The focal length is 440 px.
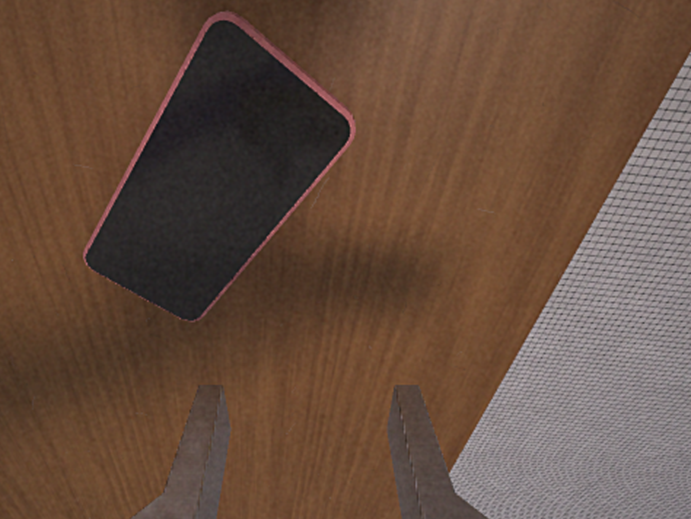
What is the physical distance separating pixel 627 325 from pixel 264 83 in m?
1.188

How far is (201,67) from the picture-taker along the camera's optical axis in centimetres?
16.5

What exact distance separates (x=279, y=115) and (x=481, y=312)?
150mm

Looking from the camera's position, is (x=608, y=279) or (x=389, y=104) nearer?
(x=389, y=104)

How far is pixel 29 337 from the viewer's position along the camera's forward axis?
0.251 metres

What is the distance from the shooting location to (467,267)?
0.750ft

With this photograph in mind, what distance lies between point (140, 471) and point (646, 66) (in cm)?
40.9

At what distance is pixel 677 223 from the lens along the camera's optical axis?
946mm

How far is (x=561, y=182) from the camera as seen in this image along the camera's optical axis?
0.204 m

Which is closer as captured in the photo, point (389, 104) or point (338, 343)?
point (389, 104)

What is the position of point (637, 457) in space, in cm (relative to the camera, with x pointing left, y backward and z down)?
(-91.4, -141.5, 62.6)

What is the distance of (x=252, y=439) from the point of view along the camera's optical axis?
1.025ft

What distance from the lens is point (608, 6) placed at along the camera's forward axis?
168 mm

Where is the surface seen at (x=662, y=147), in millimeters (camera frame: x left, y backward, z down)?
(-565, -857, -196)

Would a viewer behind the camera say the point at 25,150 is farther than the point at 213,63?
Yes

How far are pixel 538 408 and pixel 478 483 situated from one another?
0.428 m

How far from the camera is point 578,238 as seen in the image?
221 mm
